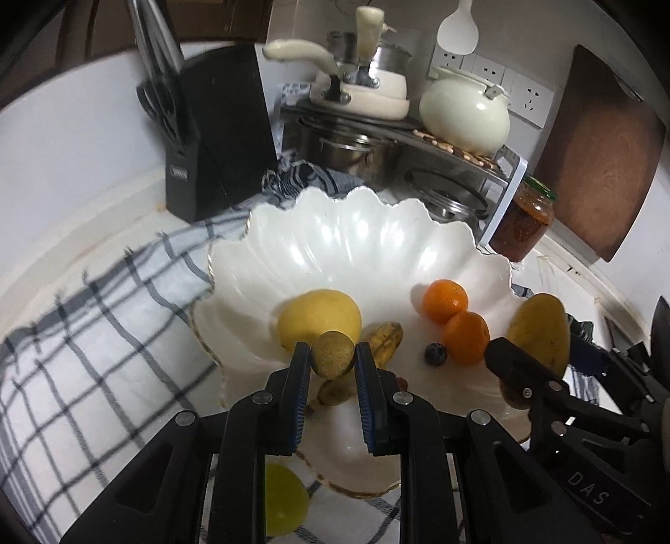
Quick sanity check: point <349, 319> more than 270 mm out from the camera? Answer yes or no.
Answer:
No
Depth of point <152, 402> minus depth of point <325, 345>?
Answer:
About 35 mm
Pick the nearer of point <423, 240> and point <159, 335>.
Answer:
Point <159, 335>
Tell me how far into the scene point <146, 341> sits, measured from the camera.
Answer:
About 180 mm
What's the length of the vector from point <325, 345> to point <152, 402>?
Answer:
About 154 mm
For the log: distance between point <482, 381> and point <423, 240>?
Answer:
About 167 mm
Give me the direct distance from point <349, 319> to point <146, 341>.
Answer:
About 177 mm
